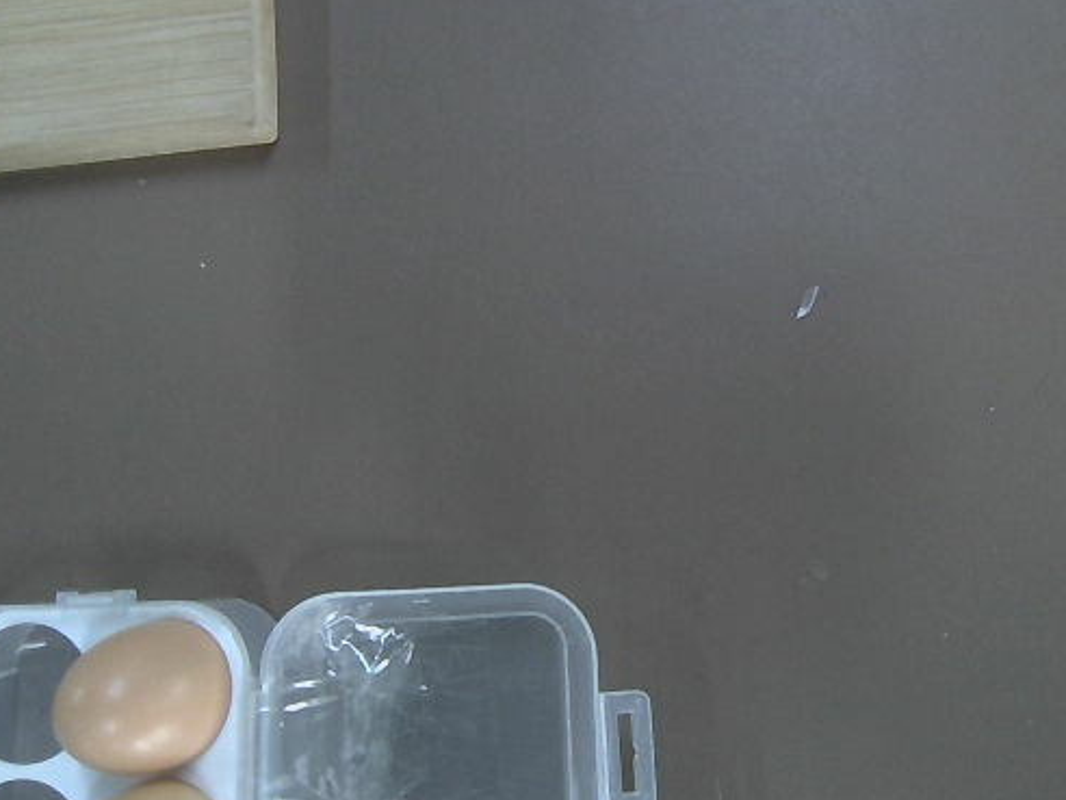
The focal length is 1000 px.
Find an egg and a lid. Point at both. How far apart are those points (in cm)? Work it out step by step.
Egg: pixel (144, 701), depth ≈ 28.1 cm
Lid: pixel (438, 729), depth ≈ 32.5 cm
Difference across the image ≈ 7.8 cm
Depth difference = 32.5 - 28.1 = 4.4 cm
Distance = √(difference across the image² + depth difference²) = √(7.8² + 4.4²) = 9.0 cm
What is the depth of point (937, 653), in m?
0.322
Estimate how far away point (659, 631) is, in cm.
32.9
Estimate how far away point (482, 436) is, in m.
0.343
